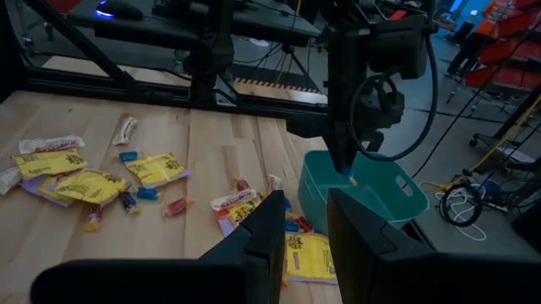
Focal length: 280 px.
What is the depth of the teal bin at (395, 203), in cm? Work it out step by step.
Real span ≈ 21.8 cm
Opposite edges: (298, 192), (423, 192)
Apparent span = 423 − 298 = 125 px
Depth = focal length × real span ÷ apparent span = 280 × 21.8 ÷ 125 = 48.8 cm
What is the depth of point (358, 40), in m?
0.363
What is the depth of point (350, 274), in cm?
7.7
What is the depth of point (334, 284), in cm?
38.3
